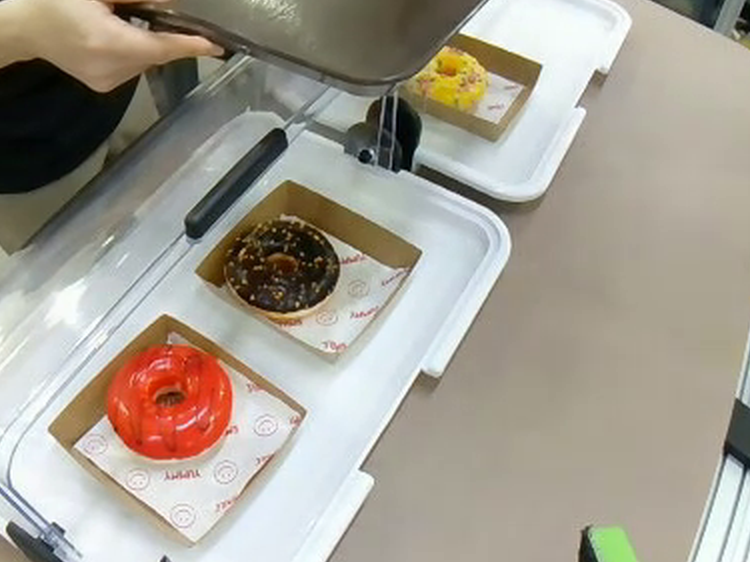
To reach the red donut located at [171, 395], which way would the box located at [291, 199] need to slide across the image, right or left?
left
When the box located at [291, 199] is the comparison point, does the black handle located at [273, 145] sit closer to the camera or farther from it?
closer
With respect to the picture, does the chocolate donut located at [283, 265] head down or up to reach the black handle?
up
